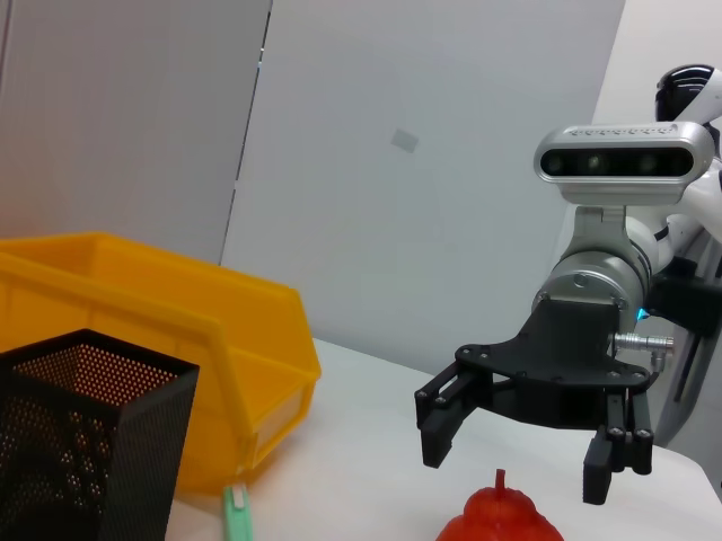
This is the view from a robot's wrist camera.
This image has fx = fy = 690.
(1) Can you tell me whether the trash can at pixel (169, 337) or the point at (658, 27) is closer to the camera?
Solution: the trash can at pixel (169, 337)
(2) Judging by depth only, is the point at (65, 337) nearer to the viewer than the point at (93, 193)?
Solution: yes
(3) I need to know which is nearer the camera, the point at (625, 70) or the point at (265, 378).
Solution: the point at (265, 378)
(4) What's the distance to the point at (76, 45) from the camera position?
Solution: 53.5 centimeters
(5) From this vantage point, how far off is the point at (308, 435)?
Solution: 57.3 centimeters
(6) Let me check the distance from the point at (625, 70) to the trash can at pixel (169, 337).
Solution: 195.6 centimeters
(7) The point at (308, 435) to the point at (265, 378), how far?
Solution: 7.3 centimeters
